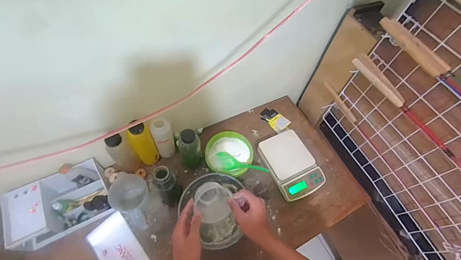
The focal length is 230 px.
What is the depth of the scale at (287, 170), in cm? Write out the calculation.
Edges: (273, 135), (308, 195)
Physical span ≈ 23.8 cm
Apparent span = √((308 - 273)² + (195 - 135)²) = 69 px
Distance from the camera = focal length · physical span / apparent span = 230 · 23.8 / 69 = 79.3 cm
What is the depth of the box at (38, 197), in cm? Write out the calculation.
Edges: (2, 228), (108, 185)
Physical span ≈ 32.7 cm
Apparent span = √((108 - 2)² + (228 - 185)²) = 114 px
Distance from the camera = focal length · physical span / apparent span = 230 · 32.7 / 114 = 66.0 cm
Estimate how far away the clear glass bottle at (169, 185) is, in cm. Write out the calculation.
Edges: (157, 166), (176, 204)
Physical span ≈ 12.1 cm
Apparent span = √((176 - 157)² + (204 - 166)²) = 42 px
Distance from the camera = focal length · physical span / apparent span = 230 · 12.1 / 42 = 66.3 cm
